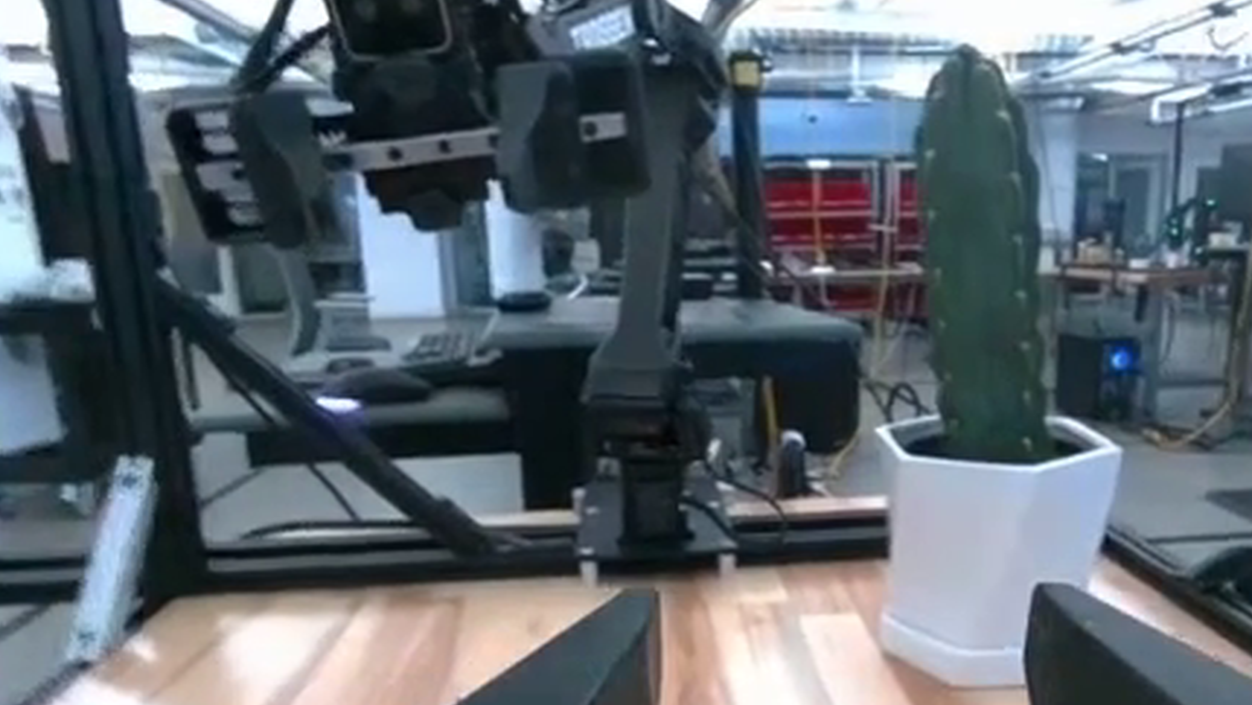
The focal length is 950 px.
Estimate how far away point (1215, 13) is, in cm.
448.6
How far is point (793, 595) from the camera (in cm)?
74.6
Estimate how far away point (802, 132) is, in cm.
446.5
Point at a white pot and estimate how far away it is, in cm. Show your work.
Pixel: (997, 525)
Edge pixels: (1000, 467), (1000, 683)
Size in the image = 683 − 467 = 216 px
Actual size ≈ 13.9 cm
Distance from the camera = focal length × actual size ÷ size in the image = 950 × 13.9 ÷ 216 = 61.1 cm
